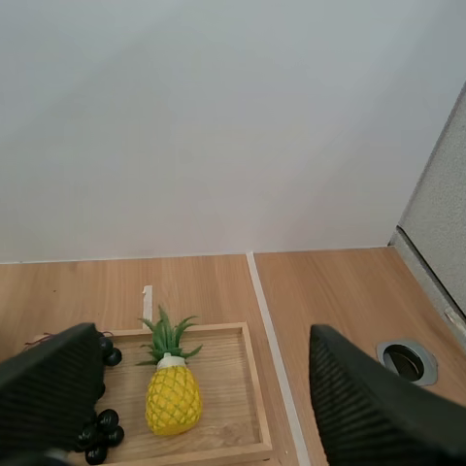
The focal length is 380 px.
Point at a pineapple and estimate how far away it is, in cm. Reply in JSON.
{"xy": [173, 393], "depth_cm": 37.4}
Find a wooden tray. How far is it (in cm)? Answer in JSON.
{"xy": [231, 432], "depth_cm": 40.6}
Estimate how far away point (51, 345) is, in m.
0.09
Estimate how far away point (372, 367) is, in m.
0.08
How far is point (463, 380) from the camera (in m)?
0.49
